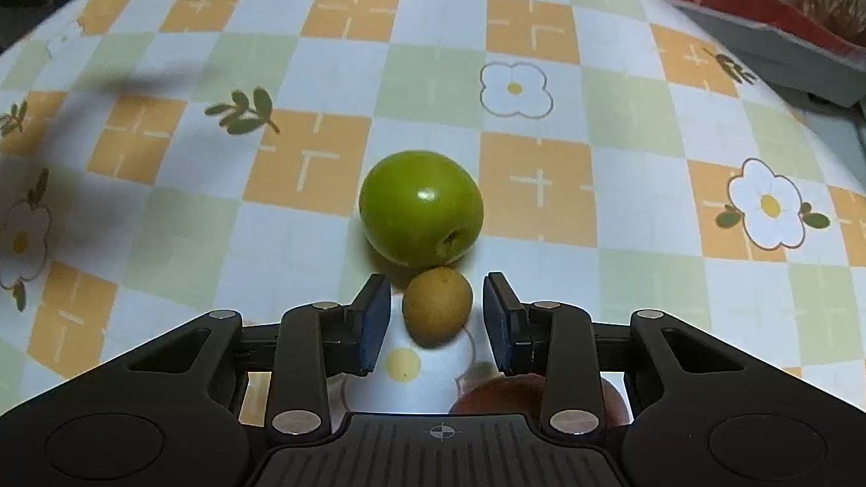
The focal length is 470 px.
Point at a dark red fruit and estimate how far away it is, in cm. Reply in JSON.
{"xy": [497, 393], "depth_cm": 13.1}
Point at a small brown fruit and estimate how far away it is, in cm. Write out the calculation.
Location: (438, 304)
Opposite edges: (403, 316), (473, 298)
Apparent size = √((473 − 403)² + (316 − 298)²) = 72 px
Physical size ≈ 2.7 cm
Distance = focal length × physical size / apparent size = 470 × 2.7 / 72 = 17.6 cm
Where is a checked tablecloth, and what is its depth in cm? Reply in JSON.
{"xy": [345, 16], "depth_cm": 27.3}
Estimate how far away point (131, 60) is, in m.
0.258
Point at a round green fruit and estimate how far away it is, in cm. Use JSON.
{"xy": [421, 206], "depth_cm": 16.4}
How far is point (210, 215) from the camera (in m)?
0.204
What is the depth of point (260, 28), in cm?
26.8
